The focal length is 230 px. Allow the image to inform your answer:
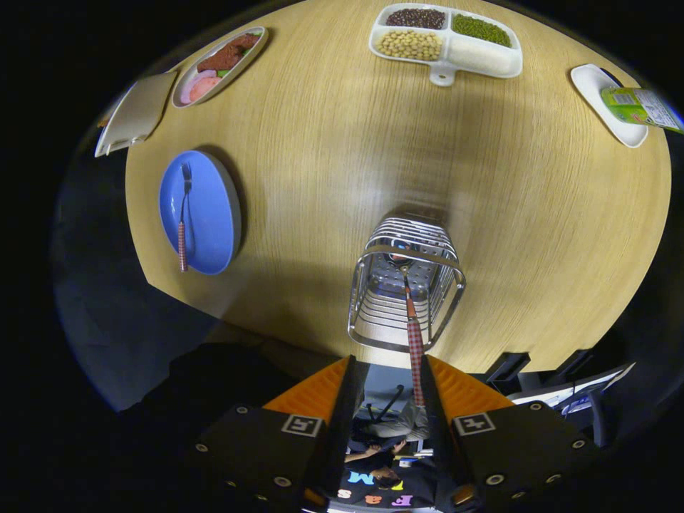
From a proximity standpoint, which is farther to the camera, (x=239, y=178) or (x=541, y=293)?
(x=239, y=178)

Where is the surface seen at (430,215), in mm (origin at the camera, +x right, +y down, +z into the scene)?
(83, -46, 208)

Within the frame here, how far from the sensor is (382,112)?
176 millimetres

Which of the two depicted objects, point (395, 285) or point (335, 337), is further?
point (335, 337)

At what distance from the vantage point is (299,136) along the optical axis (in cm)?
21.3

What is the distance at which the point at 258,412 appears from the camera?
0.07 m

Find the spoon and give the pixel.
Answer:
[414,335]

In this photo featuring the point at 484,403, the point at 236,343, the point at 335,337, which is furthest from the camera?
the point at 236,343

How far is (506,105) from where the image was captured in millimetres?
128

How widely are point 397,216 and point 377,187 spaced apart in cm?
3.9

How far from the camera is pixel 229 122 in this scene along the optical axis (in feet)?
0.74

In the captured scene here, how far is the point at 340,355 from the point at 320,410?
1.019 ft

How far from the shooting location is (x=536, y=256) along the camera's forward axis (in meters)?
0.18

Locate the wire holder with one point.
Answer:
(406, 285)

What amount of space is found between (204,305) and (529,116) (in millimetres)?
629

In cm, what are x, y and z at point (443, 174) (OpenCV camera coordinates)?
(8.8, -8.7, 18.5)

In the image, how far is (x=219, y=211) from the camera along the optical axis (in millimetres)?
286

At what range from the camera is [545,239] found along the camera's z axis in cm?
17.0

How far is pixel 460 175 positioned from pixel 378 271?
137mm
